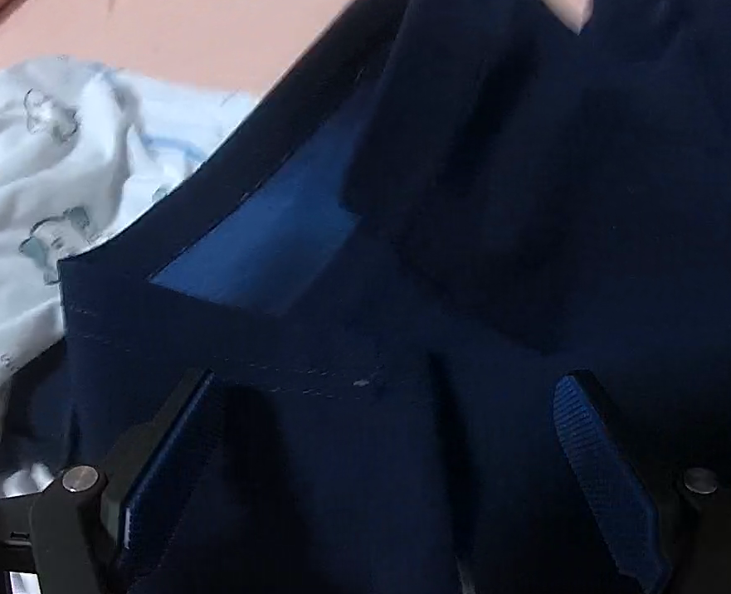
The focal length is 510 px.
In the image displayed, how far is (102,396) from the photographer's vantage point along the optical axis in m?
0.111

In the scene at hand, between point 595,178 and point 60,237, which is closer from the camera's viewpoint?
point 595,178

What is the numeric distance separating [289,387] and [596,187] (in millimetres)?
94

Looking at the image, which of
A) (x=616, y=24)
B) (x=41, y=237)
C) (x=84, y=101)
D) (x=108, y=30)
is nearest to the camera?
(x=616, y=24)

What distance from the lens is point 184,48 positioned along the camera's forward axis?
229 millimetres

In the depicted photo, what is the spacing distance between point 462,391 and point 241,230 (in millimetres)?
80

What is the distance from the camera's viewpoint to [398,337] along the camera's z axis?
0.133 meters

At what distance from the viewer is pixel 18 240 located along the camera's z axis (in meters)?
0.156

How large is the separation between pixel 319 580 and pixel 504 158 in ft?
0.381

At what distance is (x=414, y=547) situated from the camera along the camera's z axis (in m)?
0.107

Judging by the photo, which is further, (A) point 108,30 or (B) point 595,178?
(A) point 108,30

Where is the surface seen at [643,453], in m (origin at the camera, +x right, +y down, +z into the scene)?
(0.047, 0.028, 0.075)

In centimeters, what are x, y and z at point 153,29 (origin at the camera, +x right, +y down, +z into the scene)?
(-13.1, -15.7, 25.5)

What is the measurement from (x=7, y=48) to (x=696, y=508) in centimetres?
63.1

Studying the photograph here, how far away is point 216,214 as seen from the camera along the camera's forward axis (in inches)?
5.98

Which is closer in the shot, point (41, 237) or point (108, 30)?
point (41, 237)

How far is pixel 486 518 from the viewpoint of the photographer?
0.360 ft

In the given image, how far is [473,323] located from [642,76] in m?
0.089

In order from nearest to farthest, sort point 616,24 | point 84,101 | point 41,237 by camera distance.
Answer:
point 616,24 → point 41,237 → point 84,101

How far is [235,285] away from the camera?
0.147 m

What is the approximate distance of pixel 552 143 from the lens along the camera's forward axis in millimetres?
125

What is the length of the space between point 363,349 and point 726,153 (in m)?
0.112

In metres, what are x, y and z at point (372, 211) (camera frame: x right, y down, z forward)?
(0.002, -0.023, 0.137)
